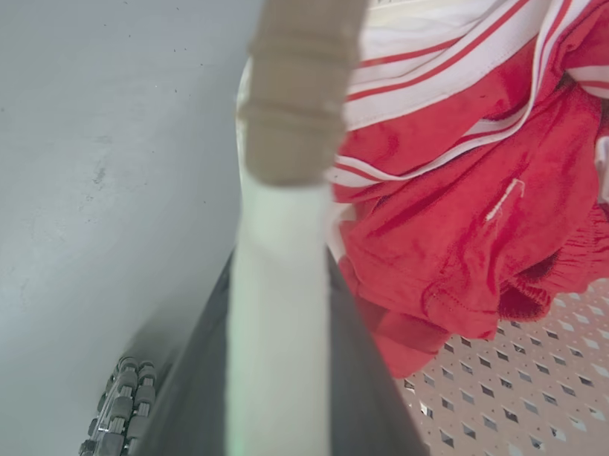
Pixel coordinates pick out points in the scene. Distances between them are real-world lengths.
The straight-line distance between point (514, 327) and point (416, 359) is 8 centimeters.
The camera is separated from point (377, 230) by 21 centimeters.
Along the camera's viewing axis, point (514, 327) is 26 centimeters out.
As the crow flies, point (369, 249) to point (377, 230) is 1 centimeter.
